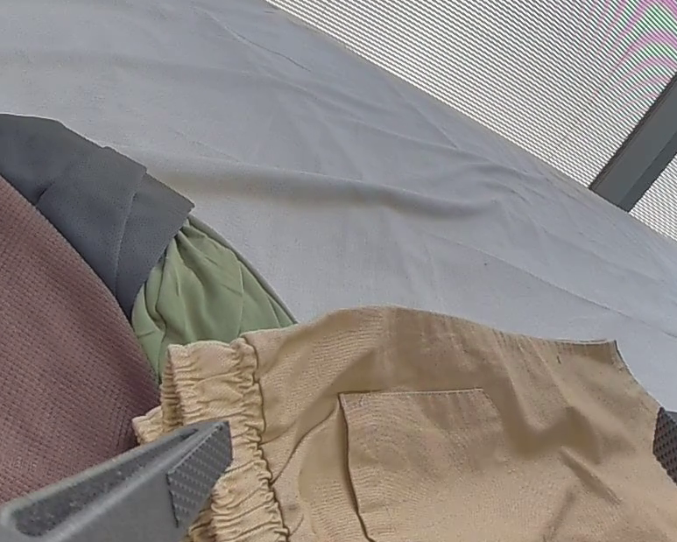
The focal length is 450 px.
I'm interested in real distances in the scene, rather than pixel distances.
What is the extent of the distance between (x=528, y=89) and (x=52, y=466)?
1330 mm

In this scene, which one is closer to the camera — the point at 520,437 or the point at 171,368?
the point at 171,368

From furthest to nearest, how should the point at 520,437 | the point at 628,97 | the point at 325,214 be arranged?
the point at 628,97, the point at 325,214, the point at 520,437

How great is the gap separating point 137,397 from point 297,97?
19.41 inches

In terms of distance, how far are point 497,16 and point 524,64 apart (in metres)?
0.166

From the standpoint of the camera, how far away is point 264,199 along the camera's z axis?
1.258ft

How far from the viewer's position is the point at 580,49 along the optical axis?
1.068 meters

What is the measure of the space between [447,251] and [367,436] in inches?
11.65

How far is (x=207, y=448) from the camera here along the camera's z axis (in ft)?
0.310

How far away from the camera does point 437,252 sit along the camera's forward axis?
46.2 cm

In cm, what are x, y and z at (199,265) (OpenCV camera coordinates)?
(-7.6, -0.2, 25.0)

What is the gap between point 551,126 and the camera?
1.230 meters

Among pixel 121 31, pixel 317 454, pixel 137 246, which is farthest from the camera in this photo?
pixel 121 31

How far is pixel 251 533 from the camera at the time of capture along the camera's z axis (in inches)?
6.04

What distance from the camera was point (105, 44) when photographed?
0.433 m

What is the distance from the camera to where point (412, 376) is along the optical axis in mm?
254

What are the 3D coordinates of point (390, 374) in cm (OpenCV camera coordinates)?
(2.6, 5.5, 24.1)

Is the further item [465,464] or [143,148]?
[143,148]

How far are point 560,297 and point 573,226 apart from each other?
353mm

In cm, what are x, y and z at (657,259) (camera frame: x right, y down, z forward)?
(80.1, -0.7, 97.4)

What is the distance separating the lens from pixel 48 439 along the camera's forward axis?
0.507 feet

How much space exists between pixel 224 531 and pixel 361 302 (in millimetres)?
223

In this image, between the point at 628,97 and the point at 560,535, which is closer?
the point at 560,535
